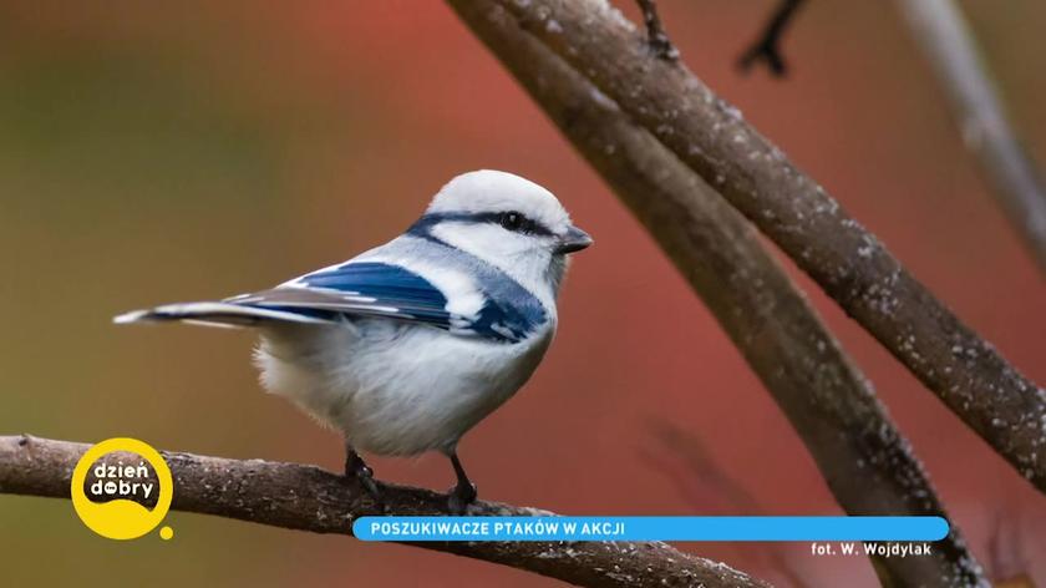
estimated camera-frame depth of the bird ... 39.5 centimetres
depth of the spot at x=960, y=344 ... 41.4 centimetres
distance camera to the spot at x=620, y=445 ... 52.7 centimetres
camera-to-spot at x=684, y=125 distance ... 41.5 centimetres
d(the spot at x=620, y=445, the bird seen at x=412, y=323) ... 14.8 centimetres
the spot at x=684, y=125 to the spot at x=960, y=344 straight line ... 8.3 centimetres
